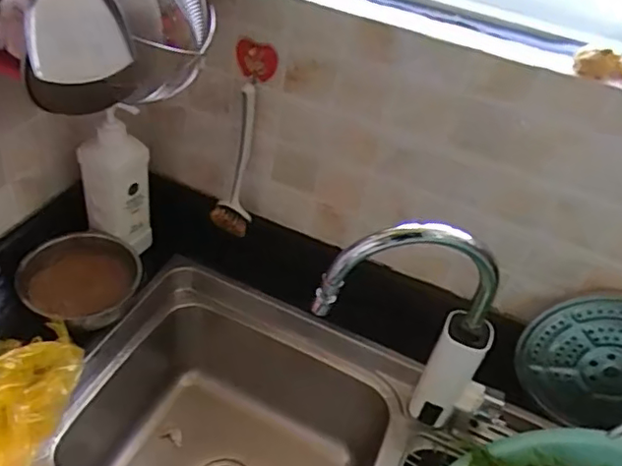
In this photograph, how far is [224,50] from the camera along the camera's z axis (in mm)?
800

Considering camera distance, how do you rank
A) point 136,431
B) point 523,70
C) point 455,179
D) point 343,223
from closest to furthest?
point 523,70 → point 455,179 → point 343,223 → point 136,431

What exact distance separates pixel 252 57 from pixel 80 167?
301 millimetres

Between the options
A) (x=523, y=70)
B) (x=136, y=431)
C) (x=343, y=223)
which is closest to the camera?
(x=523, y=70)

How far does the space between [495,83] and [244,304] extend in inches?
20.07

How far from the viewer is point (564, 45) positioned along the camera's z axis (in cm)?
68.3

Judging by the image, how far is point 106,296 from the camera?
82.6cm

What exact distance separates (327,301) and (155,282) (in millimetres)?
379

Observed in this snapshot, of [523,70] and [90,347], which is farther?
[90,347]

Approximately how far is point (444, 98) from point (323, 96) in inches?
5.86

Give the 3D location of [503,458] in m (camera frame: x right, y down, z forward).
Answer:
(0.254, 0.300, 0.802)

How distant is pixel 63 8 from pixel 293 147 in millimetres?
385

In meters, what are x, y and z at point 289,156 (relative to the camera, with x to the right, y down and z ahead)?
(-0.031, -0.109, 0.848)

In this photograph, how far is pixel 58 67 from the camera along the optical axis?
0.523 m

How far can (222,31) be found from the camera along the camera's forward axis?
77.8 cm

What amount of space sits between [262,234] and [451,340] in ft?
1.103

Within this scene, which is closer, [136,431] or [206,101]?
[206,101]

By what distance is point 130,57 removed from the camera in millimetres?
571

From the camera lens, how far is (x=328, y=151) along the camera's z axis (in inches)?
31.68

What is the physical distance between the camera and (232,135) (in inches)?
32.70

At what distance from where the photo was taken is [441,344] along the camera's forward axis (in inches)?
30.87

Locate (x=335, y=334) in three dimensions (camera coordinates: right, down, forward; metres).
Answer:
(0.037, 0.160, 0.935)

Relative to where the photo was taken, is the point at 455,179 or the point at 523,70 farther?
the point at 455,179
